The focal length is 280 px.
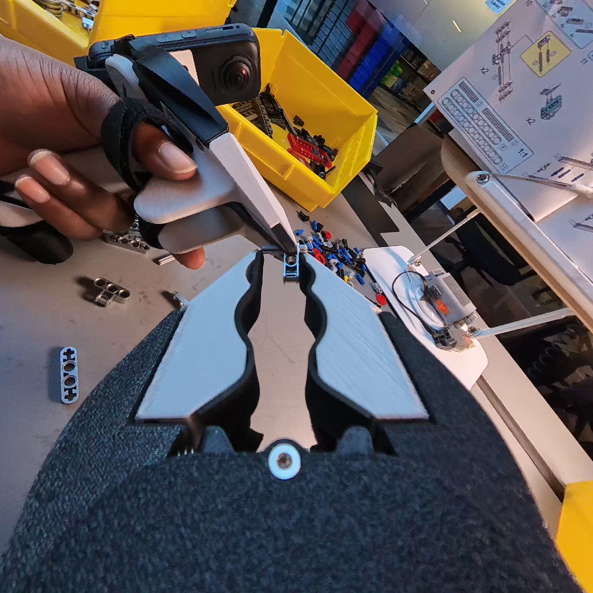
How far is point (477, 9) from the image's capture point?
3.13 m

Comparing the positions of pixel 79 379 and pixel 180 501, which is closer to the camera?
pixel 180 501

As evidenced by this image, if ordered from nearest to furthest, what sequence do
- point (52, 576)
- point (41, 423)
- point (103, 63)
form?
point (52, 576), point (41, 423), point (103, 63)

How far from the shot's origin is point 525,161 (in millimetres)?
276

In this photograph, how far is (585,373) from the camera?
204.3 centimetres

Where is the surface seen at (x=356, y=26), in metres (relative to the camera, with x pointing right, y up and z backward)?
(0.882, 4.041, -4.012)

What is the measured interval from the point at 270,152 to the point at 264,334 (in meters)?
0.22

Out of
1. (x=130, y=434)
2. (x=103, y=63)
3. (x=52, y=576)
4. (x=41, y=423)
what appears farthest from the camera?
(x=103, y=63)

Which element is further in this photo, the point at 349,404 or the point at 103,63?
the point at 103,63

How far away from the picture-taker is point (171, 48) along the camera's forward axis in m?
0.17

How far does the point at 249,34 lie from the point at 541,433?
1.943 ft

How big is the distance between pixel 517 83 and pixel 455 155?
0.07 metres

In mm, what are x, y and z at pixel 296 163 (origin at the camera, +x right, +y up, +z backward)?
(-2, 161, -328)

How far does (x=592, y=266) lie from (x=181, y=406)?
0.37 m

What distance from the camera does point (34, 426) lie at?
5.28 inches

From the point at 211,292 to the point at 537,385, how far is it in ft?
6.60

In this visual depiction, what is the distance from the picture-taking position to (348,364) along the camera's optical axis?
0.08m

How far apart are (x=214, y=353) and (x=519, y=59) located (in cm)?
37.6

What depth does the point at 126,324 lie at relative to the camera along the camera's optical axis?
0.18 m

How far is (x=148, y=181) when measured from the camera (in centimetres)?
13.3

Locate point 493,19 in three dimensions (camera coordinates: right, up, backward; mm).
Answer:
(2192, 3119, -3088)

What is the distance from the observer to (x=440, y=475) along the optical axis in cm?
5.7

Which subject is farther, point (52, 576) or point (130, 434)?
point (130, 434)
